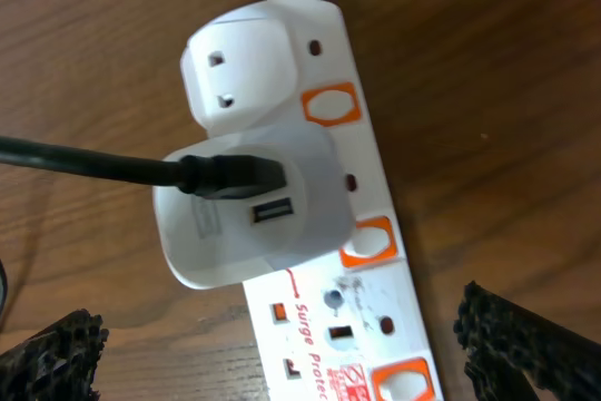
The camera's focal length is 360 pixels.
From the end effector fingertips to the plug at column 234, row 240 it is 0.030 m.
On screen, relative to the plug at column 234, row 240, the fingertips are lower.
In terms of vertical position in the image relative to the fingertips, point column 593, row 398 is further down.
